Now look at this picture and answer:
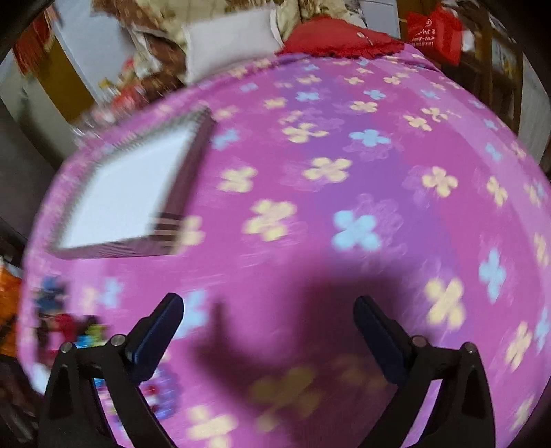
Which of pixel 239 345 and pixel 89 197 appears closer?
pixel 239 345

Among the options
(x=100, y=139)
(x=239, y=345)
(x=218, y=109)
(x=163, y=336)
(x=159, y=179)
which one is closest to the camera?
(x=163, y=336)

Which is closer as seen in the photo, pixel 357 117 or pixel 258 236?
pixel 258 236

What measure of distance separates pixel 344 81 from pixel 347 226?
31.6 cm

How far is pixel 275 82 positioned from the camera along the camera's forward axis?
0.342 metres

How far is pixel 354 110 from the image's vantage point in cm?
22.8

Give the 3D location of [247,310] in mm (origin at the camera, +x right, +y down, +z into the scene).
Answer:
(-13, 52, 140)

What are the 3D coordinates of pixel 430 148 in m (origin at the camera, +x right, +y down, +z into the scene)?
(0.183, -0.097, 0.165)

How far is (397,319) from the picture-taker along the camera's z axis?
0.354 feet

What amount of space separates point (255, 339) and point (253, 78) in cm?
50.4

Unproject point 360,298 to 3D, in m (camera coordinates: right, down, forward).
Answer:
(0.050, 0.033, 0.100)

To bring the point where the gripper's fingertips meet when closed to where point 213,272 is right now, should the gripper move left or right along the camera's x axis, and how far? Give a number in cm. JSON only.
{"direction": "left", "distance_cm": 4.3}

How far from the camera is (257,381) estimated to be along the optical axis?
0.112 meters

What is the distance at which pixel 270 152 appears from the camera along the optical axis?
220 mm

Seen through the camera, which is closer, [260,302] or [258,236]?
[260,302]

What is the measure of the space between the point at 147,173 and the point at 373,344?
0.342 metres

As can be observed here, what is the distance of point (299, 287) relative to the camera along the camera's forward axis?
0.138m

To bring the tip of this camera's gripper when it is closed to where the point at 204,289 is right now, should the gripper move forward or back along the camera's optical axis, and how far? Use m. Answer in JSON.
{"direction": "forward", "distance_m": 0.028}

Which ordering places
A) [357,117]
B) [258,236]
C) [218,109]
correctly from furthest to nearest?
[218,109]
[357,117]
[258,236]

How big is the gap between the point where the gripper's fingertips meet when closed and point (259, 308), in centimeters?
1.7

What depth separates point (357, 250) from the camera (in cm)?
13.9

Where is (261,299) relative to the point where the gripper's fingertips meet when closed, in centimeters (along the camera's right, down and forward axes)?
(-0.4, 0.7, 1.2)

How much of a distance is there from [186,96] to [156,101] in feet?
1.293

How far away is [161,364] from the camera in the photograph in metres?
0.132

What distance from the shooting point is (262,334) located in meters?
0.129

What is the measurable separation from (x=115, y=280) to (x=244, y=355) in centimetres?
17.2

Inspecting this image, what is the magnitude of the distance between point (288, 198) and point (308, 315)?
9.9 centimetres
